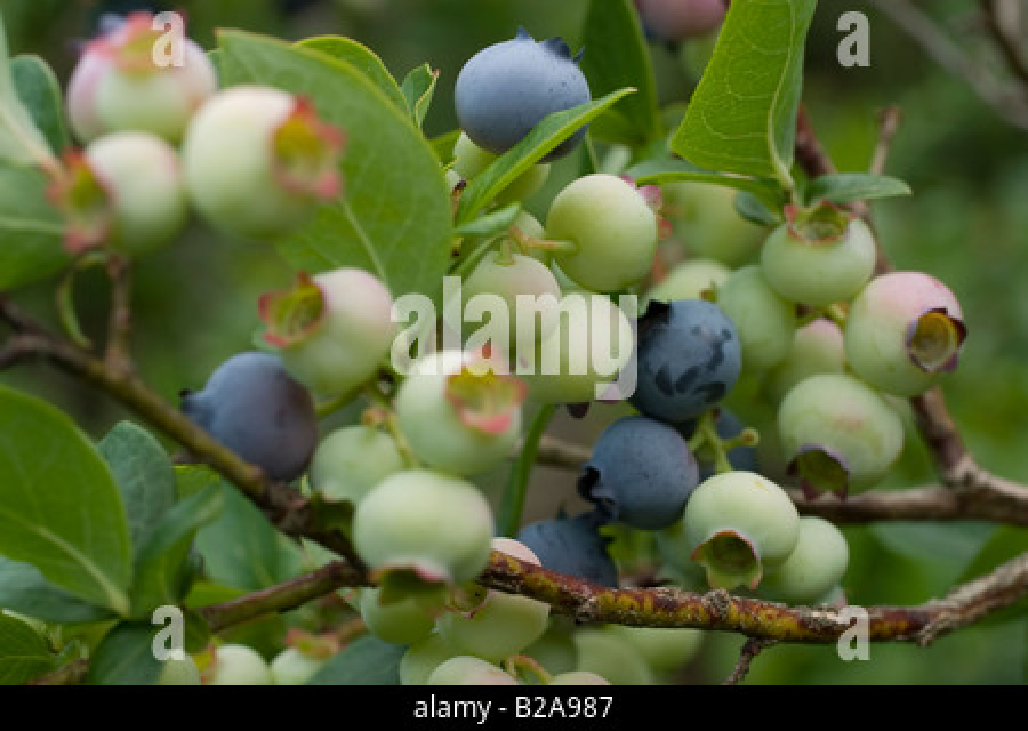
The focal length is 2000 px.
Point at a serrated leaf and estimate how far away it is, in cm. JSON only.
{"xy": [371, 170], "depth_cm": 17.9}
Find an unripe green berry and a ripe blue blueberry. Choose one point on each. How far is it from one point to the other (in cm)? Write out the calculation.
Unripe green berry: at (138, 83), depth ≈ 16.3 cm
Ripe blue blueberry: at (259, 414), depth ≈ 17.7 cm
Gap in the image plane ≈ 2.9 cm
Depth gap = 17.7 - 16.3 = 1.4 cm
Distance = √(gap in the image plane² + depth gap²) = √(2.9² + 1.4²) = 3.2 cm
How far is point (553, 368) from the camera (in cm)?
19.6
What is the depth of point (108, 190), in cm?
15.8
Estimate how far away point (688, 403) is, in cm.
22.4
